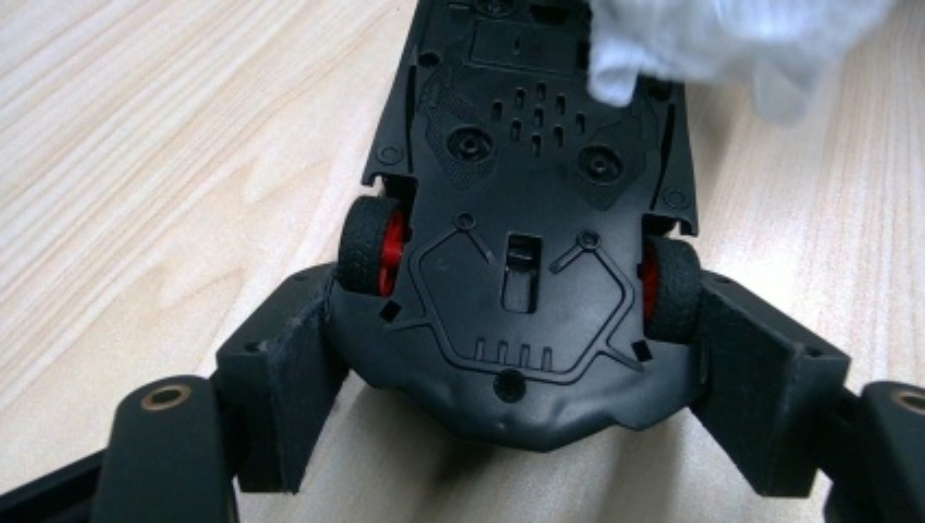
Operator: If the camera image were flipped horizontally, on which side of the wheel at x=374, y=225 would the white textured wipe appear, left or right?
1. right
2. left
Robot: 2. left
Operator: Would a person facing the camera see the wheel to the left of the white textured wipe?
1. no
2. yes
Robot: 1. no
